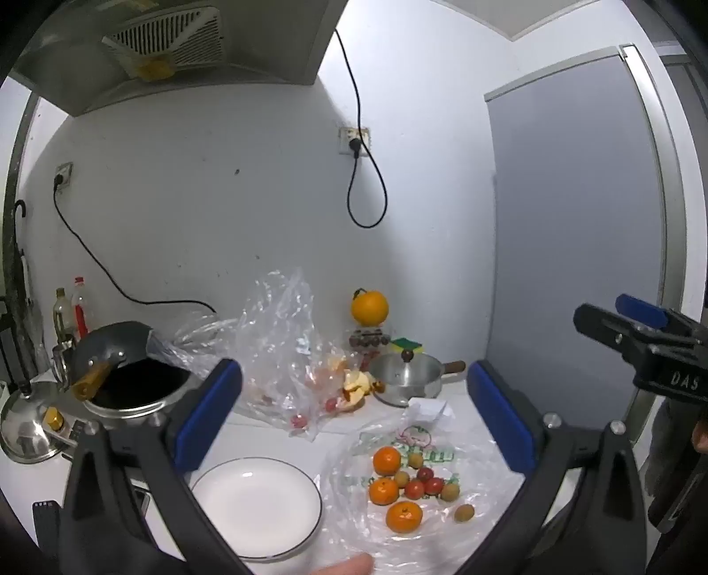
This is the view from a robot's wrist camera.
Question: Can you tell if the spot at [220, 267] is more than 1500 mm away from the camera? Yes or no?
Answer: No

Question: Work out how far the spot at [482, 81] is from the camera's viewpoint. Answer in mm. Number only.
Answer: 821

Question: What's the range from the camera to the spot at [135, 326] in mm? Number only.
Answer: 468

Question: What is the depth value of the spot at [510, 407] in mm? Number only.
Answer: 73

